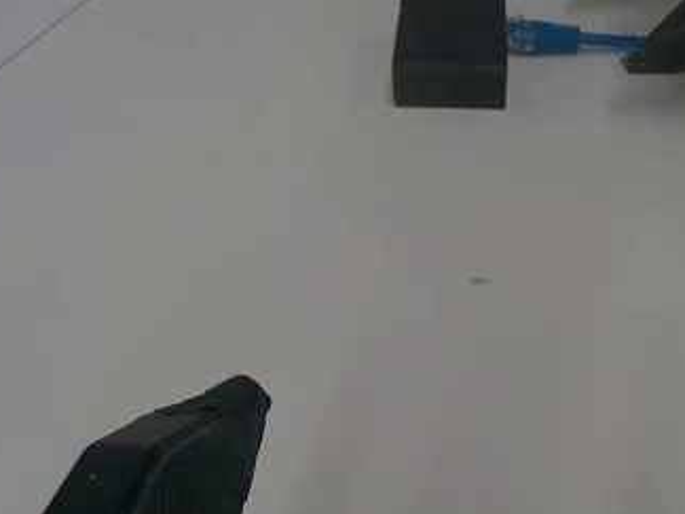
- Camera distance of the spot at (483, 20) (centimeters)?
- 34.4 cm
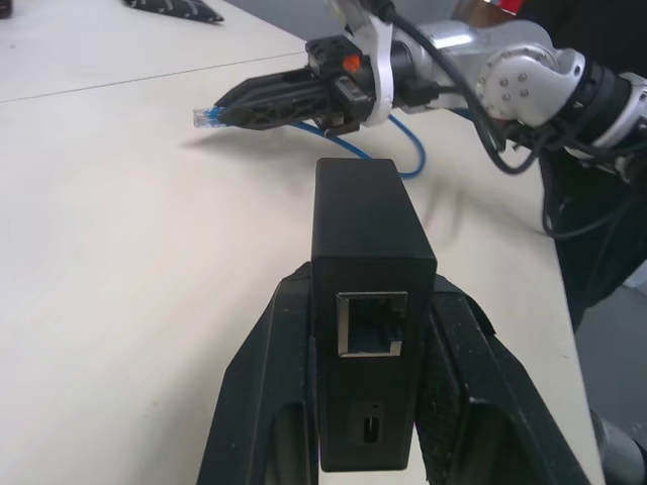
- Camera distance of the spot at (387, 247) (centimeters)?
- 7.0 cm
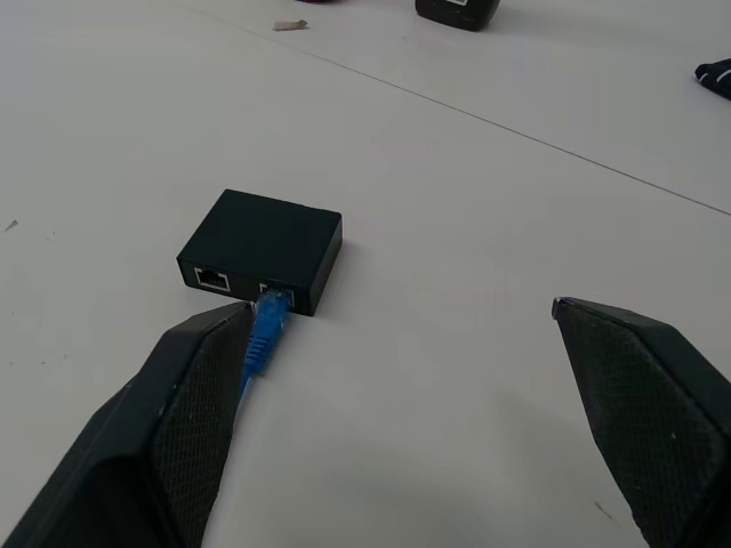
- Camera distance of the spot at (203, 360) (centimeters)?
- 7.1 cm
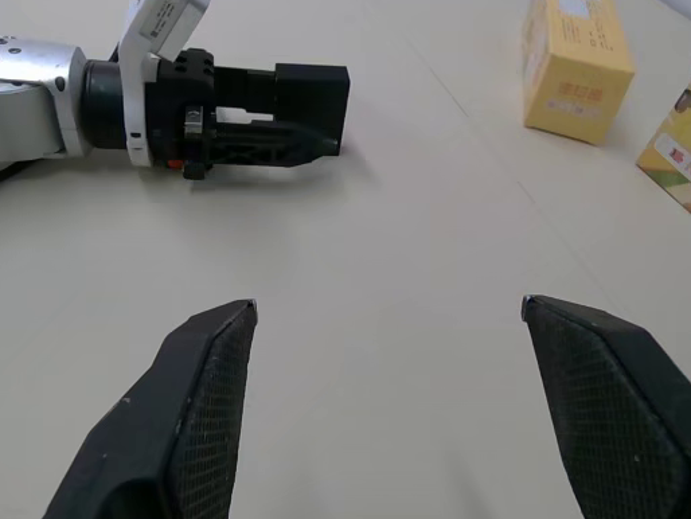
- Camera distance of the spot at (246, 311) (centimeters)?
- 9.5 cm
